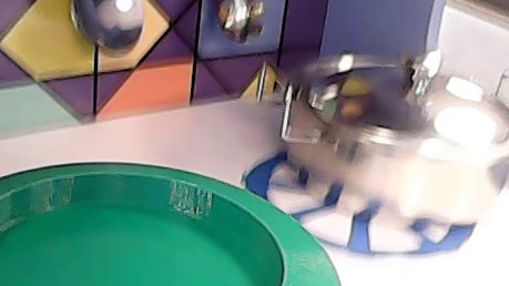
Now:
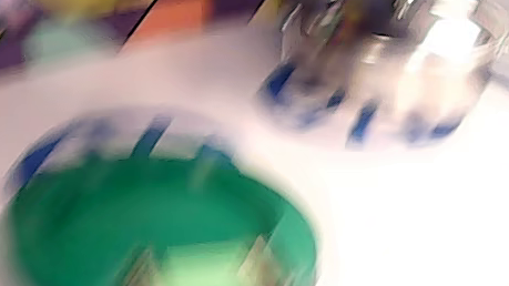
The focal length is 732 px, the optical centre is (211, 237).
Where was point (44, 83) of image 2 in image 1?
[3, 148]
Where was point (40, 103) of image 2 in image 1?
out of view
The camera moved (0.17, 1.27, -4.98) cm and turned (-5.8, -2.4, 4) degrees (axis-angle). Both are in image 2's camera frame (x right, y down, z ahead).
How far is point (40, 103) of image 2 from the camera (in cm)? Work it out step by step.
In image 1: out of view, so can't triangulate
Depth ≈ 36.7 cm
